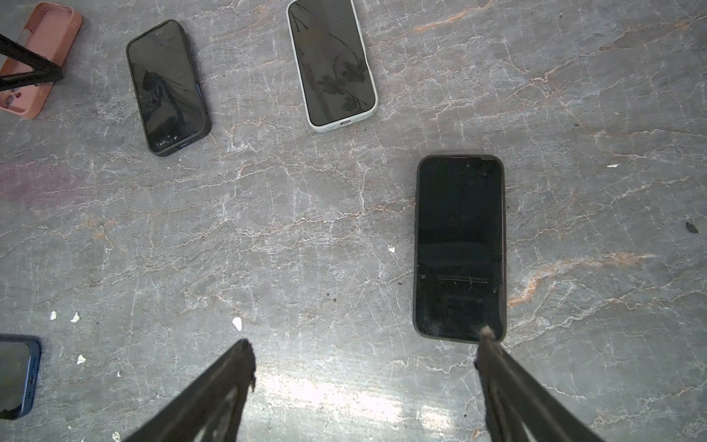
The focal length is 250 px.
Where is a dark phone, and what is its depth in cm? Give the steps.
Pixel: (458, 249)
Edges: (414, 248), (505, 248)
Size in pixels = 505 - 414 = 91 px
Physical size: about 7.5 cm
Distance from the camera = focal length * physical size / size in pixels = 250 * 7.5 / 91 = 20.6 cm
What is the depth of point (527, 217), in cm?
22.1
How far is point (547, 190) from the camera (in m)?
0.222
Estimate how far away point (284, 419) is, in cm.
22.2
